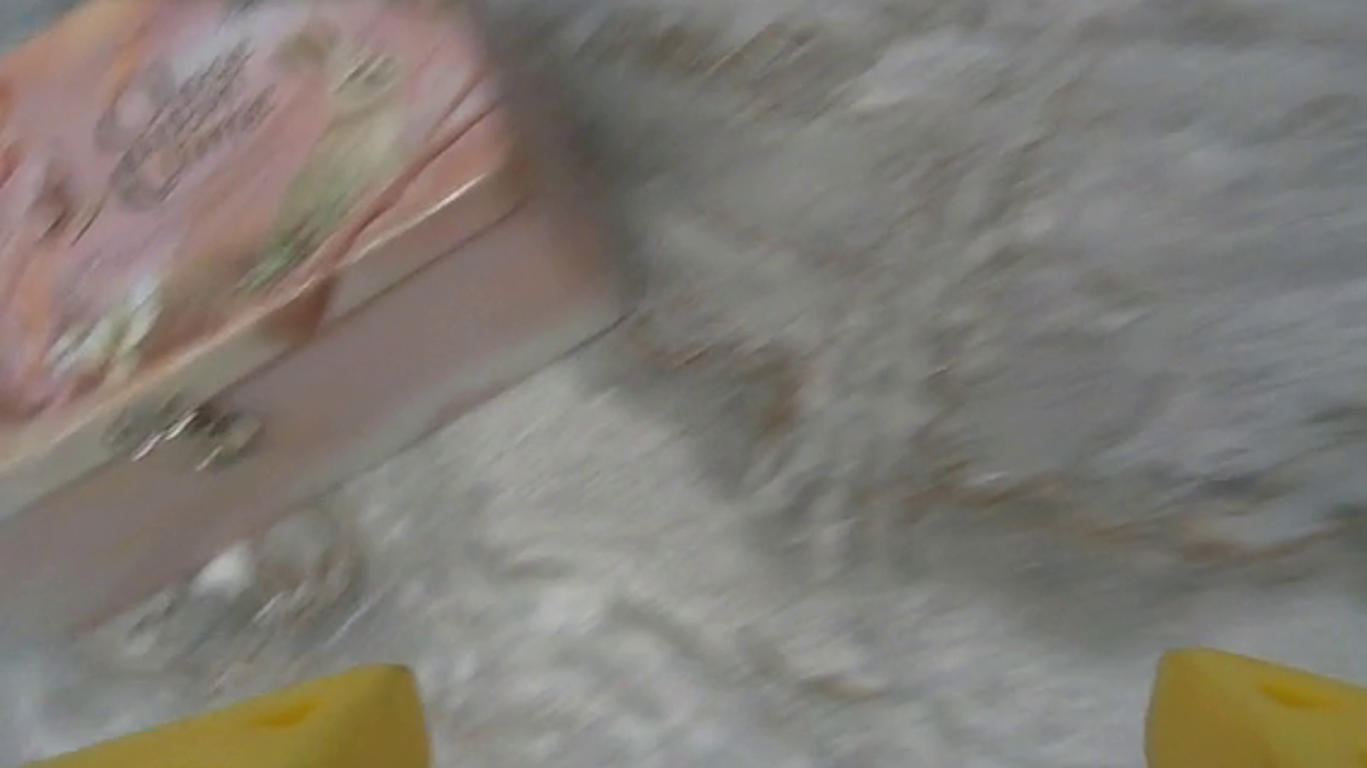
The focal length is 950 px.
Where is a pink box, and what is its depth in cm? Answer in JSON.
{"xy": [298, 230], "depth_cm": 24.8}
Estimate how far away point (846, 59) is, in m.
0.329
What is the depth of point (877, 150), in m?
0.310
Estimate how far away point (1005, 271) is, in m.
0.279
